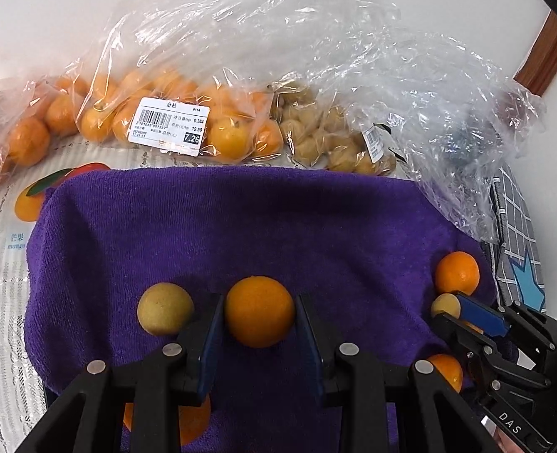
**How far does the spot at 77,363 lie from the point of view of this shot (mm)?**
about 74 millimeters

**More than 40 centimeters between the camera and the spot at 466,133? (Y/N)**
N

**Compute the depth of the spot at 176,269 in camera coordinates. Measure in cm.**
about 13.3 centimeters

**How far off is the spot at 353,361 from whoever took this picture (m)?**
about 0.070 meters

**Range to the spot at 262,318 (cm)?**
about 10.7 centimeters

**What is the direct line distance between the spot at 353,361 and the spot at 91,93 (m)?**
about 0.239 meters

